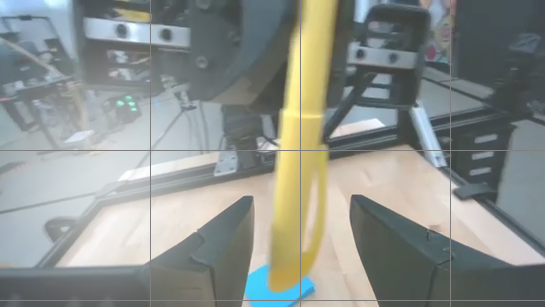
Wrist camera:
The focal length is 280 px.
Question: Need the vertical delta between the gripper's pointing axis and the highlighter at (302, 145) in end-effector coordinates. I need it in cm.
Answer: Up by 3.2 centimeters

